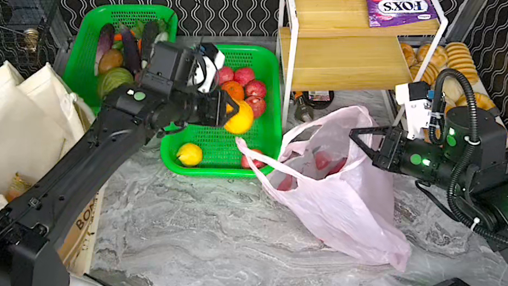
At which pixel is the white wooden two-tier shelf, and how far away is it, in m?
(340, 32), 0.790 m
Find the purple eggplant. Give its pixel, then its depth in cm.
(106, 40), 117.5 cm
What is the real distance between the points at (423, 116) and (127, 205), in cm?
64.2
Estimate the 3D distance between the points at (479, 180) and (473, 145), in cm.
5.3
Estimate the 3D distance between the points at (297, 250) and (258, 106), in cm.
34.5
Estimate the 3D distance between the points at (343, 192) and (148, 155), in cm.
49.7
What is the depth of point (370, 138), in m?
0.675
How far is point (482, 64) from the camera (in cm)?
113.3
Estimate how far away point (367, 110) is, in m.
0.719
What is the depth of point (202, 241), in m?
0.860
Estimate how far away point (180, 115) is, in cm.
65.9
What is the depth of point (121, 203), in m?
0.914
